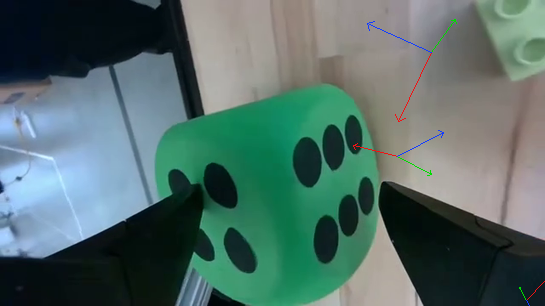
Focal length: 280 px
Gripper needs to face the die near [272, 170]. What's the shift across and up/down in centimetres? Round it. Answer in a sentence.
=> 1 centimetre left and 2 centimetres up should do it.
